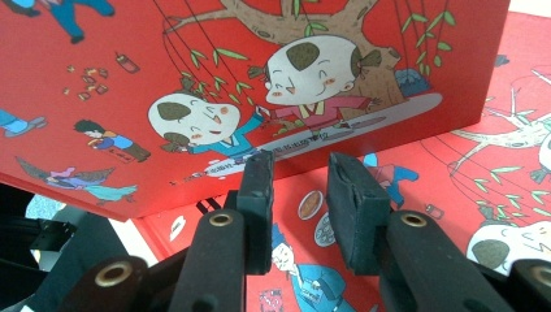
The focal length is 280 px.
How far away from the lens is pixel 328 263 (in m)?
0.104

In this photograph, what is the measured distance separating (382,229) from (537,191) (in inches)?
2.25

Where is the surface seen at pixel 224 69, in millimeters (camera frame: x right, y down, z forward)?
(-12, -20, 64)

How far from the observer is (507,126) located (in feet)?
0.311

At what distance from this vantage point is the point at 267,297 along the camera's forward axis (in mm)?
110

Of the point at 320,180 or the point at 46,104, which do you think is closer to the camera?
the point at 46,104

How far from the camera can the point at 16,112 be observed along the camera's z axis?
0.073 m

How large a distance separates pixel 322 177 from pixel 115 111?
0.079 m

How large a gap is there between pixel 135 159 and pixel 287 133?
0.052 m

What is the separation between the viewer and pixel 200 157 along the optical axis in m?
0.095

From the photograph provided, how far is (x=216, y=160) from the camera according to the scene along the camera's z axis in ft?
0.314

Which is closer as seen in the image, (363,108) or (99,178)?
(363,108)

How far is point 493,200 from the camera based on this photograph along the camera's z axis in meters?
0.090

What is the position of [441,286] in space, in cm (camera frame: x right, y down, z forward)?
(2.8, 2.2, 4.7)

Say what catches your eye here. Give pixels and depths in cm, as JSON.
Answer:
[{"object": "flat book", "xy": [507, 130], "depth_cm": 9.5}]

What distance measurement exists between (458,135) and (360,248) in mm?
61

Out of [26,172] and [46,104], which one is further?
[26,172]

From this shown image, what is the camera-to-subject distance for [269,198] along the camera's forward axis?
74mm
